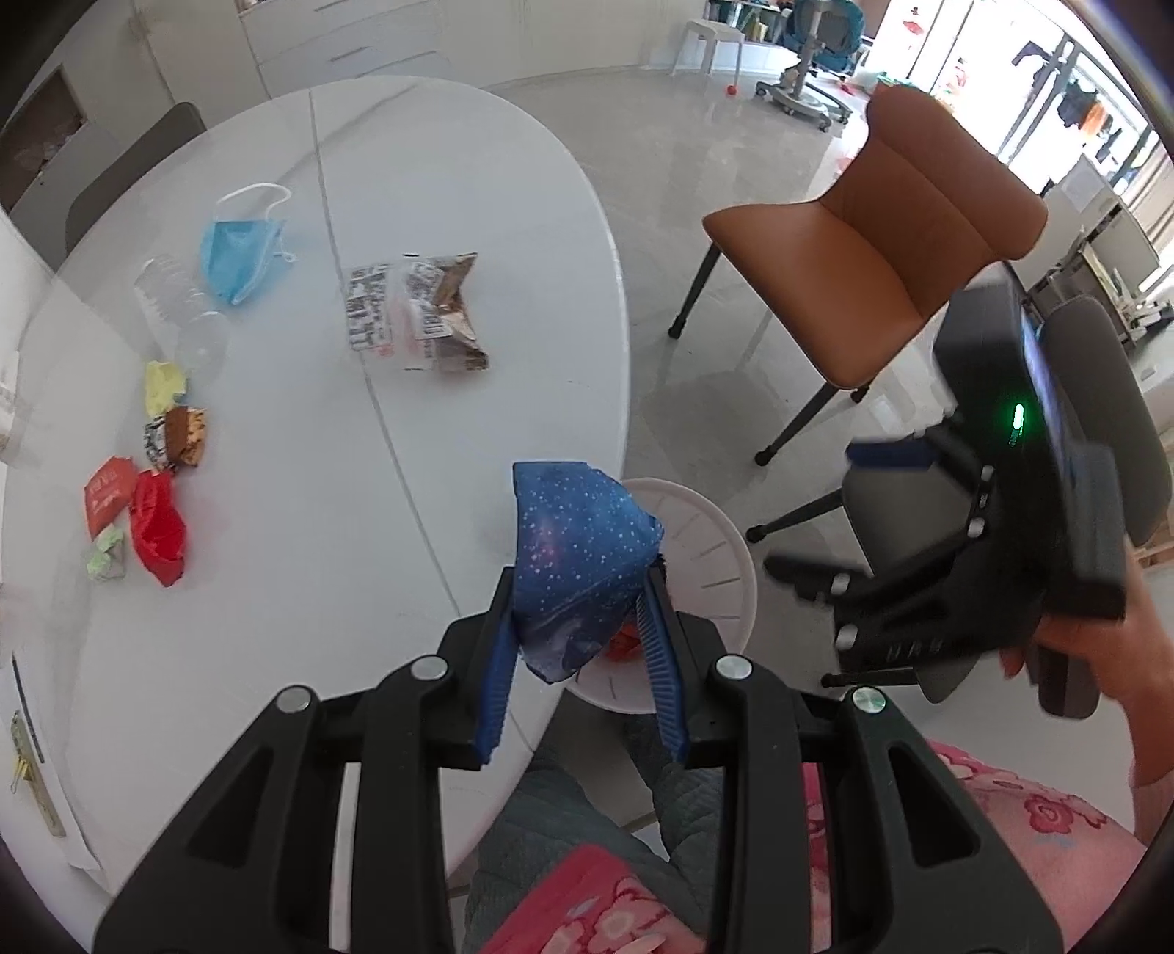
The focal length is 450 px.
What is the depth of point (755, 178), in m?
1.523
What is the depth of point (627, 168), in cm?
144.7
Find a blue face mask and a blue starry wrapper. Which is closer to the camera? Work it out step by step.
Blue face mask: pixel (238, 249), depth ≈ 26.6 cm
Blue starry wrapper: pixel (588, 544), depth ≈ 10.2 cm
Depths: 10.2 < 26.6
Closer: blue starry wrapper
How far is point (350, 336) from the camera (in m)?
0.240
